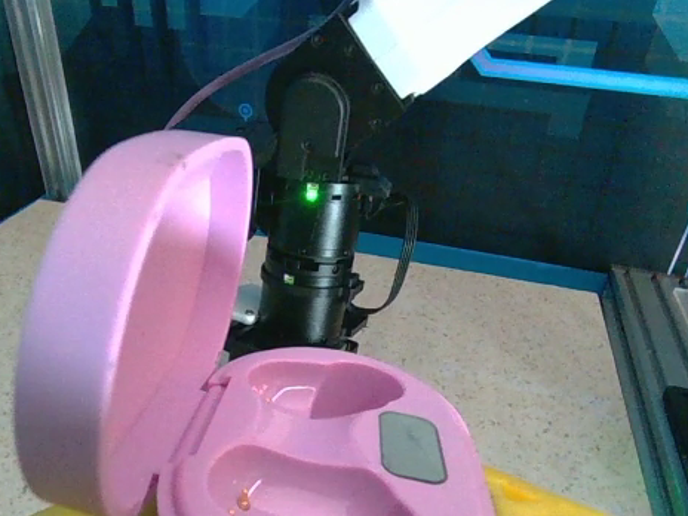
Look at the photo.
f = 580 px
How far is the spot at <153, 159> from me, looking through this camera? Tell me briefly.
Looks like 2.5 in.
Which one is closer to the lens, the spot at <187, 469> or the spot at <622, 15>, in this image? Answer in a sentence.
The spot at <187, 469> is nearer the lens.
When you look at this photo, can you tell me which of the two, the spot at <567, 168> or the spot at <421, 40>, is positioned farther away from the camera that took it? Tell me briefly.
Looks like the spot at <567, 168>.
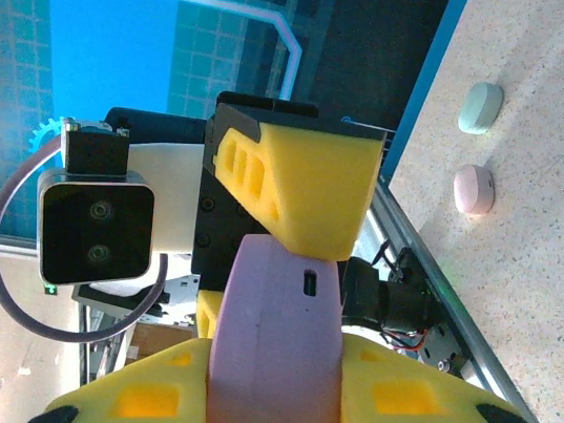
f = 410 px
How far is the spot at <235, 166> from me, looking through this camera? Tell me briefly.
Looks like 4.9 in.
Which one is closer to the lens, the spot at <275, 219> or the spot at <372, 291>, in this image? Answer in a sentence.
The spot at <275, 219> is nearer the lens.
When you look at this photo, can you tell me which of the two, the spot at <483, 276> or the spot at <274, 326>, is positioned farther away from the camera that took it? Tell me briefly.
Looks like the spot at <483, 276>.
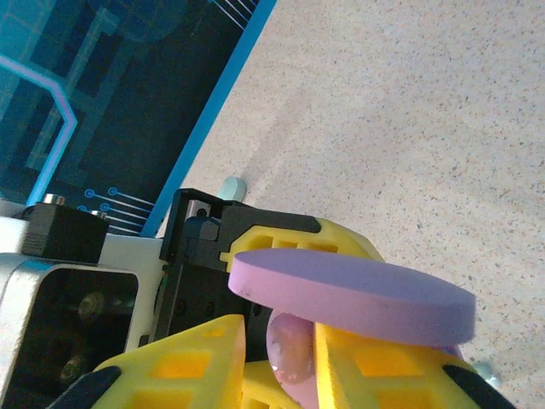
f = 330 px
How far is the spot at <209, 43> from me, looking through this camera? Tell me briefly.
Looks like 26.8 in.
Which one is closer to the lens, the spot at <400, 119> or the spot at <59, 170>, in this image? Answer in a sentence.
The spot at <400, 119> is nearer the lens.
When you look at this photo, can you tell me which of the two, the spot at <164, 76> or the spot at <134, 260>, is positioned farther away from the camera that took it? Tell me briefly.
Looks like the spot at <164, 76>.
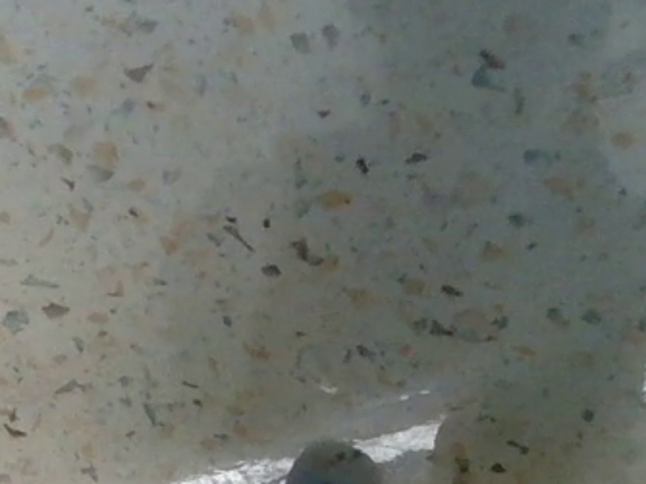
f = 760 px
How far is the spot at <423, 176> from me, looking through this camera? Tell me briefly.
Looks like 3.3 in.
